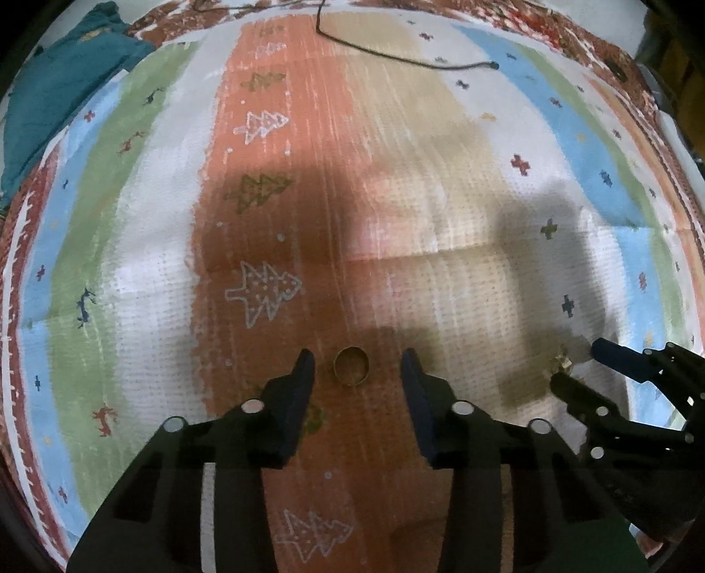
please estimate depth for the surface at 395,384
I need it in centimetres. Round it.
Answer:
13
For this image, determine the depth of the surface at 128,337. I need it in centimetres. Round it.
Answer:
12
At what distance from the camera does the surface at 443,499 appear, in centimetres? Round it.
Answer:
11
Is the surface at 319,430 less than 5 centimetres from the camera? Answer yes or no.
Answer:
No.
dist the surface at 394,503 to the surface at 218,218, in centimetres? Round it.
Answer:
18
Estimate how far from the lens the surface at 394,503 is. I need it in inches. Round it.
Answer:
4
